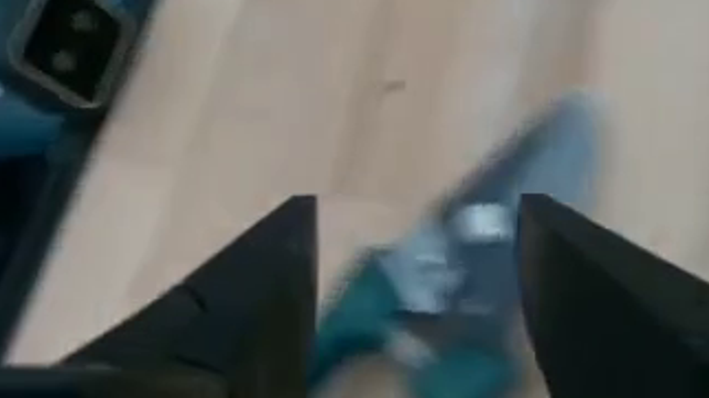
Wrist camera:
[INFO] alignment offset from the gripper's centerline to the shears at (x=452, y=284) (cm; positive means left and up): [-1.7, -5.3]
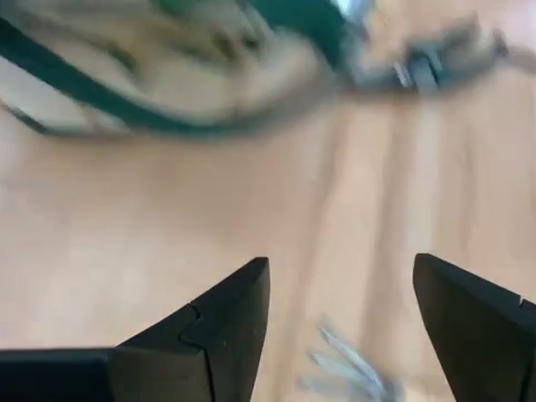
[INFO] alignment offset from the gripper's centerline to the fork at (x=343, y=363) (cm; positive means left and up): [-1.4, -11.8]
